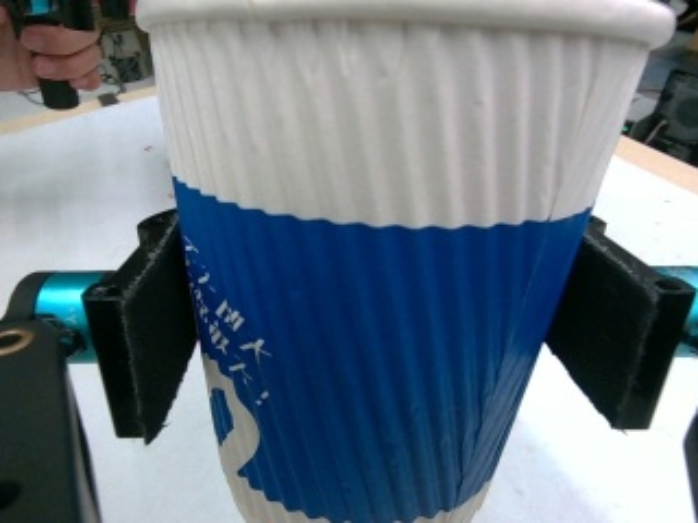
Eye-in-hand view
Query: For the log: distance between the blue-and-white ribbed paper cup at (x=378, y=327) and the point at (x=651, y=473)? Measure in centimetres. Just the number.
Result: 22
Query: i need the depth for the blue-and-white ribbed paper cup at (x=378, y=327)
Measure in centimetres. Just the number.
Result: 7
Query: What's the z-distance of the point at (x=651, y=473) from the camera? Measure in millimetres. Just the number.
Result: 220
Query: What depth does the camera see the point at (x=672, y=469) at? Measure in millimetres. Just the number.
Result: 221
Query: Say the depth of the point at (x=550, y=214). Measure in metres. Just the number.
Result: 0.07
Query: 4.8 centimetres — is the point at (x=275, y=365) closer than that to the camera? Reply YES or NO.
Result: NO.
